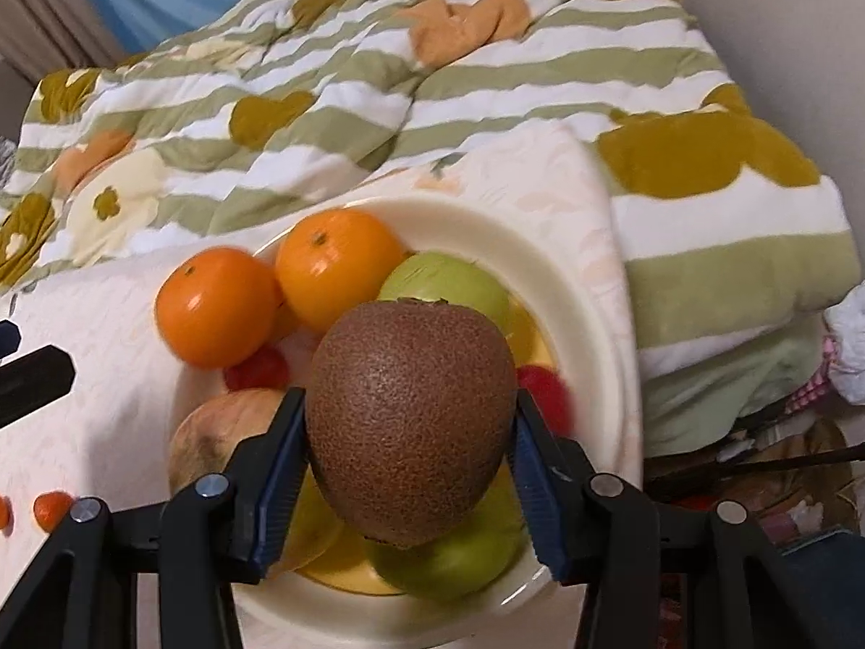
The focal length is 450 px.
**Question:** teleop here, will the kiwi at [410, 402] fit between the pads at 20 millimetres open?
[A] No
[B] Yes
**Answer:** A

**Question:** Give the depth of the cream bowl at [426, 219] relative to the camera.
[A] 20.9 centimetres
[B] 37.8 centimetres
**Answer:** A

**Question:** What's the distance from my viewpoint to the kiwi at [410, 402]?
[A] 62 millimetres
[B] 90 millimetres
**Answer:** B

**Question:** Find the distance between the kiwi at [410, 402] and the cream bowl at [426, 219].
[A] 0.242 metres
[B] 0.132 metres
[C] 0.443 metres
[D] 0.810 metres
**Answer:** B

